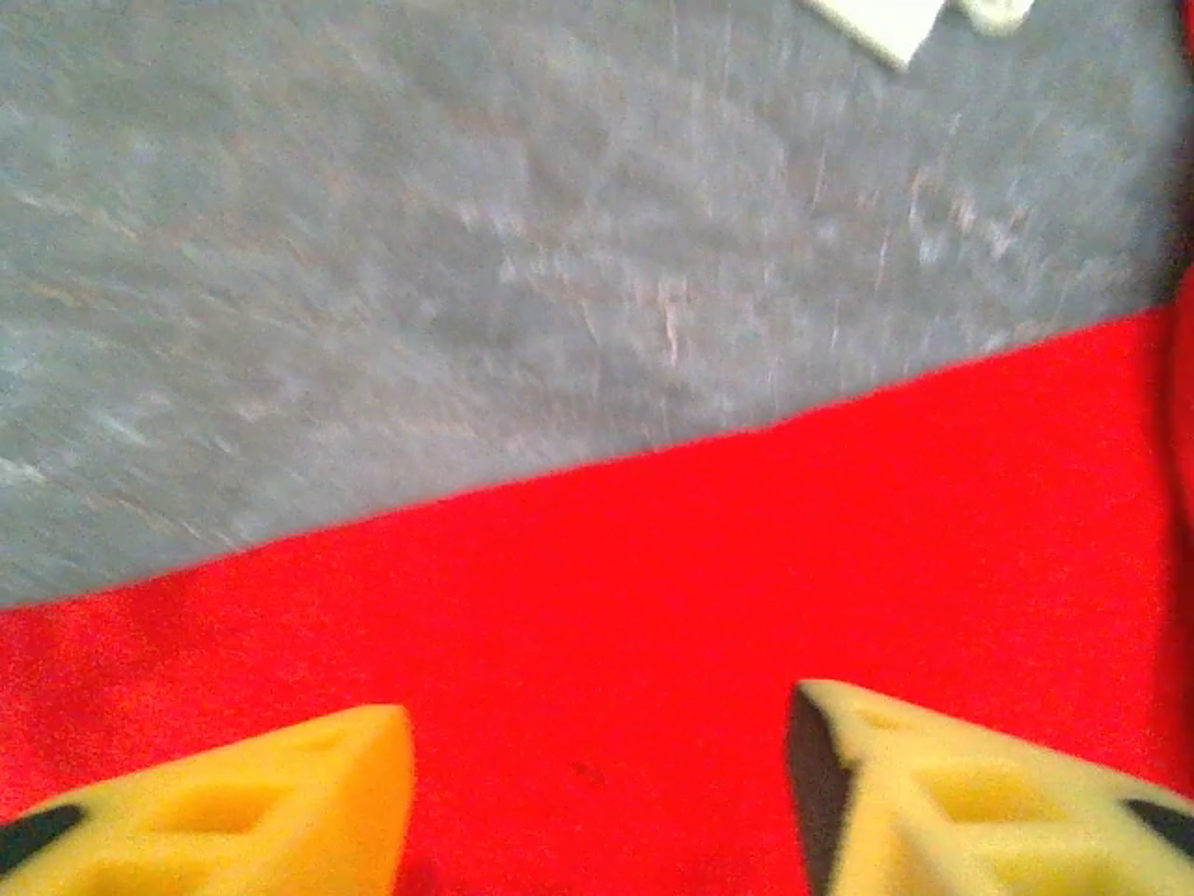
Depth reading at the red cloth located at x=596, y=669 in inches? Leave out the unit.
6.9
